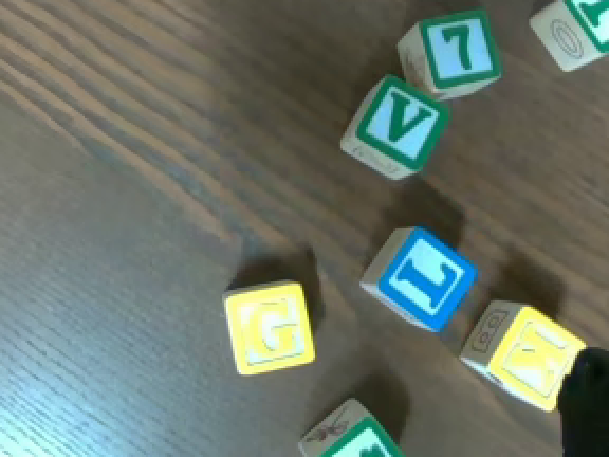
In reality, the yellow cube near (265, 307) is 30 mm wide.
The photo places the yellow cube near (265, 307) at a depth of 263 mm.
